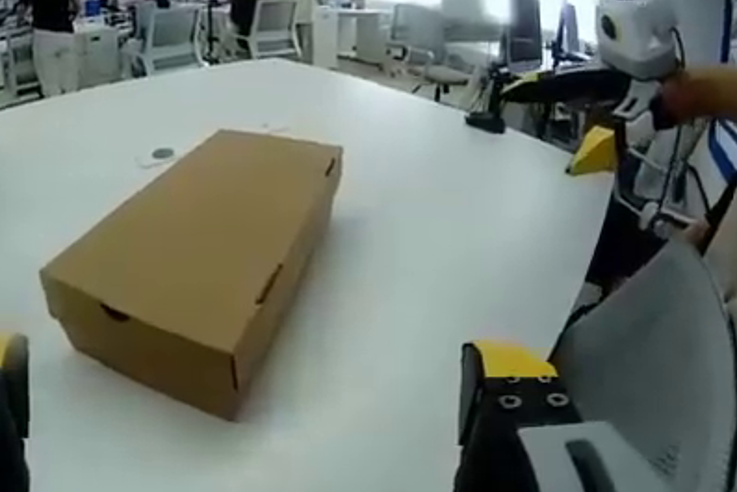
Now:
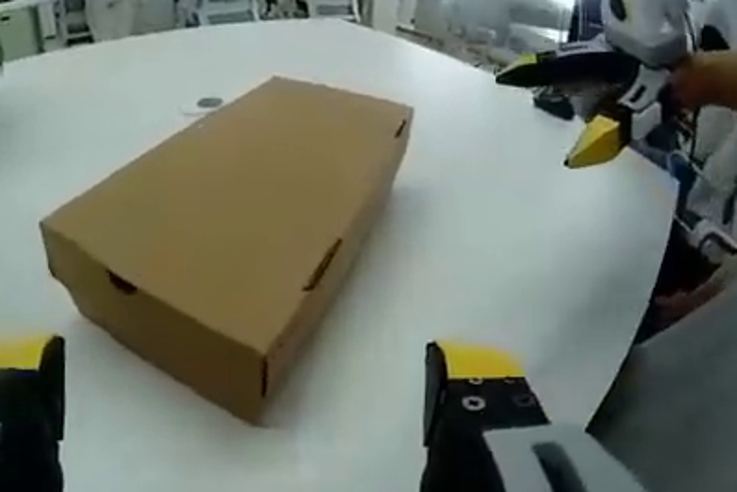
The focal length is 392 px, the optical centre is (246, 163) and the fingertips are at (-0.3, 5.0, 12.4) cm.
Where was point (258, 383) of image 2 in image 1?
[230, 378]
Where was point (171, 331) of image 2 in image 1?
[156, 347]
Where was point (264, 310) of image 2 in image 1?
[228, 321]
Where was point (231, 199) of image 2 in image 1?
[193, 241]
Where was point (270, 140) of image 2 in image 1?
[220, 189]
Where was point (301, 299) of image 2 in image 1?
[256, 310]
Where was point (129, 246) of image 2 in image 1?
[118, 284]
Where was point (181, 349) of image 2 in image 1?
[164, 363]
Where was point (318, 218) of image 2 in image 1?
[264, 248]
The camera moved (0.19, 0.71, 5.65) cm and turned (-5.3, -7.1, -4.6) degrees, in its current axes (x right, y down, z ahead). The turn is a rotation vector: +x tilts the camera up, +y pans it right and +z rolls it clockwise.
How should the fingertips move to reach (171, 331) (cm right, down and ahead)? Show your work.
Same point in image 1: (156, 347)
Lens distortion: too large to triangulate
Estimated depth ≈ 17.5 cm
Right of the camera ≈ -3.6 cm
Down from the camera ≈ 8.1 cm
Offset = (right, down, depth) - fingertips = (-3.6, 8.1, 17.5) - (-0.3, 5.0, 12.4) = (-3.3, 3.1, 5.1) cm
Is that point where the fingertips would close? no
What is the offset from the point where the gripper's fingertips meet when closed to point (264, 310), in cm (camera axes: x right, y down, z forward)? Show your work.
Same point in image 1: (228, 321)
Lens distortion: too large to triangulate
Estimated depth ≈ 16.0 cm
Right of the camera ≈ 0.8 cm
Down from the camera ≈ 6.3 cm
Offset = (right, down, depth) - fingertips = (0.8, 6.3, 16.0) - (-0.3, 5.0, 12.4) = (1.1, 1.3, 3.6) cm
Is that point where the fingertips would close? no
